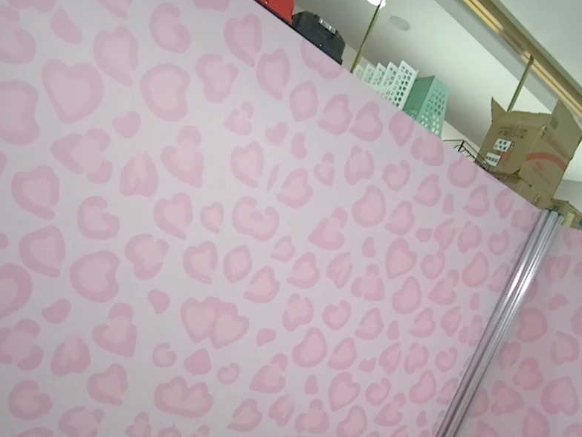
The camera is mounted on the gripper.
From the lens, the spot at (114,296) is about 739 millimetres away.
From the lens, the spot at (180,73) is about 737 millimetres away.
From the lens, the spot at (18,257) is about 678 millimetres away.
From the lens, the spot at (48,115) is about 673 millimetres away.
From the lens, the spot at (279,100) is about 805 millimetres away.
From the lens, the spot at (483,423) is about 1016 millimetres away.
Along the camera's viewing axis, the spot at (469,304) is 1041 millimetres out.
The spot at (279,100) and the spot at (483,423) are 753 millimetres apart.
